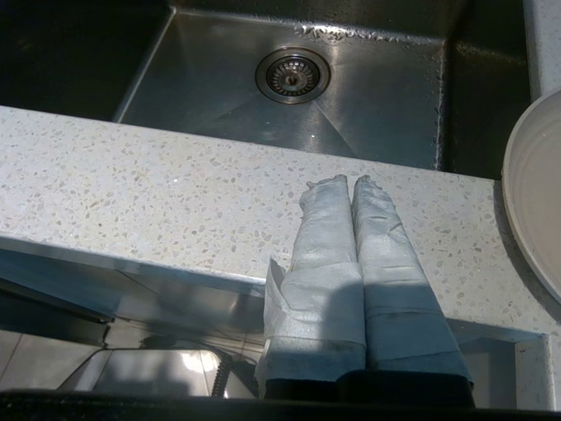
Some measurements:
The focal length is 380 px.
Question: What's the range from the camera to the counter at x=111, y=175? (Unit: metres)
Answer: 0.277 metres.

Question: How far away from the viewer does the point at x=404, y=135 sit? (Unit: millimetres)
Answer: 535 millimetres.

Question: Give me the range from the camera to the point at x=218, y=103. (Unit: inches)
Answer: 23.3 inches.

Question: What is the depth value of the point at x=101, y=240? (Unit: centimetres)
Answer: 25.6 centimetres.

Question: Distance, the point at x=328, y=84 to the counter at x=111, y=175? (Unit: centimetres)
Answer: 40.5 centimetres.

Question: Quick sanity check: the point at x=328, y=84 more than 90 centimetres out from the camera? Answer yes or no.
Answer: No.

